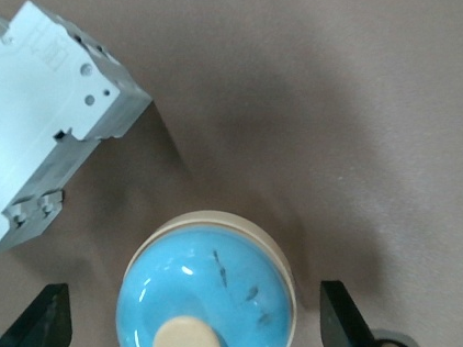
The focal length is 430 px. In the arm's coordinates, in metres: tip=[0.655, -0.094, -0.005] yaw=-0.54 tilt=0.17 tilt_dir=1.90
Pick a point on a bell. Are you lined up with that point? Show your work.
Bell: at (204, 309)
Going straight down, the gripper lands at: (195, 289)
Error right in the picture: about 0.010 m
Error up in the picture: about 0.010 m, ignoring height (the point only appears below the landing spot because of the viewpoint)
Picture right, in the arm's axes = (cos(yaw), sin(yaw)) = (cos(-0.54), sin(-0.54)) = (0.858, -0.514)
Picture up, in the arm's axes = (-sin(yaw), cos(yaw)) = (0.514, 0.858)
Move = error right * picture right + error up * picture up = 0.010 * (0.858, -0.514) + 0.010 * (0.514, 0.858) = (0.014, 0.003) m
Goal = tip + move = (0.655, -0.094) + (0.014, 0.003) = (0.669, -0.091) m
Distance to move = sqrt(0.014^2 + 0.003^2) = 0.014 m
Lined up (within 0.02 m)? 0.014 < 0.02, so yes
